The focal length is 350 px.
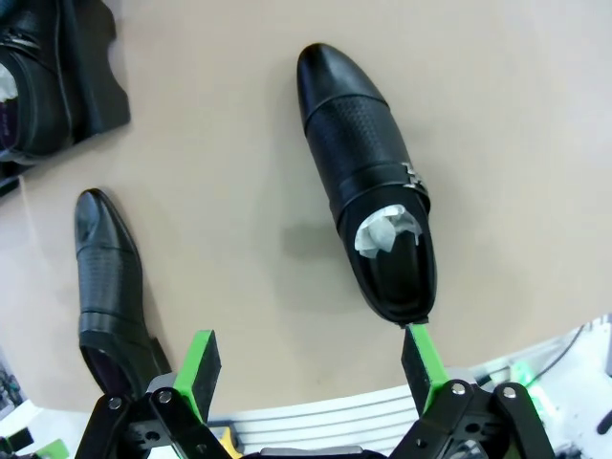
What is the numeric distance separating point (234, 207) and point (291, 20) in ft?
0.694

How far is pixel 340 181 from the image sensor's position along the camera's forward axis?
0.933 feet

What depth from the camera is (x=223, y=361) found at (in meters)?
0.401

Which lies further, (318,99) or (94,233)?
(94,233)

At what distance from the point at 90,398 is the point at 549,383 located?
2.541 ft

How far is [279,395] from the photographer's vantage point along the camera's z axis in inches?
15.88

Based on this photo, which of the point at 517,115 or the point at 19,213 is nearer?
the point at 517,115

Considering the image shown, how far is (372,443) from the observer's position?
1.834 feet

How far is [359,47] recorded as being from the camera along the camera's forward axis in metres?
0.320

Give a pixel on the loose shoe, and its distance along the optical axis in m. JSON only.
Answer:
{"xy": [368, 191], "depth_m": 0.265}

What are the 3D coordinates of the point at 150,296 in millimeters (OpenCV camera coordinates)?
(-192, 77, 395)

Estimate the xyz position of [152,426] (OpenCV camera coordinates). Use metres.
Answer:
(-0.045, 0.056, 0.083)

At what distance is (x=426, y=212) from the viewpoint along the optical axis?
28.7 cm

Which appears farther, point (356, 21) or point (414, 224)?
point (356, 21)

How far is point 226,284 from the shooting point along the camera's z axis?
381 millimetres

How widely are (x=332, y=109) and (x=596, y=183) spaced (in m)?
0.338

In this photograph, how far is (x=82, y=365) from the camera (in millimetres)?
432

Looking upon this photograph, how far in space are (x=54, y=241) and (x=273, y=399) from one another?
371 millimetres
